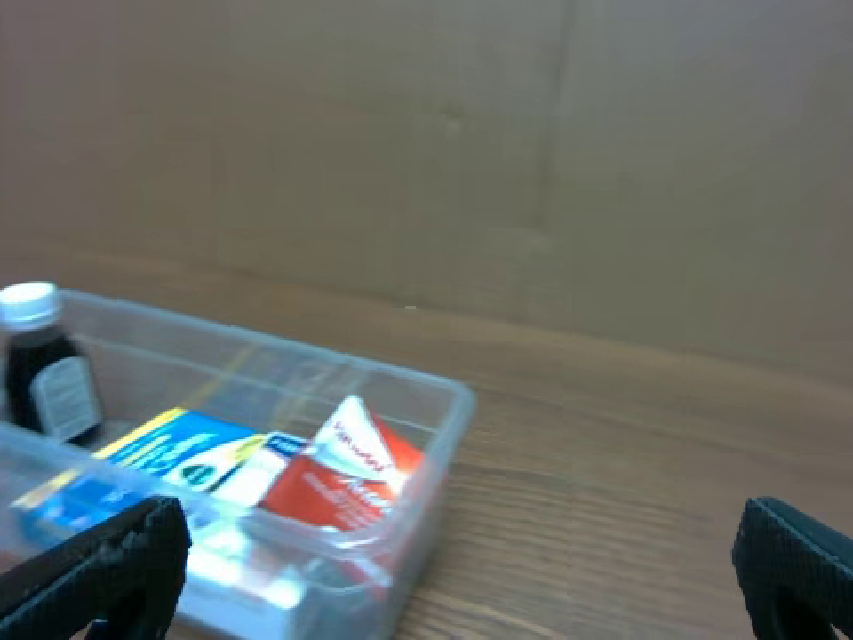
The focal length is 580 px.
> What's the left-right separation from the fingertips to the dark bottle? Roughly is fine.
26 cm to the left.
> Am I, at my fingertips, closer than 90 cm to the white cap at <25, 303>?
yes
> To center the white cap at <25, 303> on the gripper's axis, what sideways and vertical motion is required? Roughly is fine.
26 cm to the left and 7 cm down.
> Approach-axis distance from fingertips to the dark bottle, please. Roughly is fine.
About 24 cm.
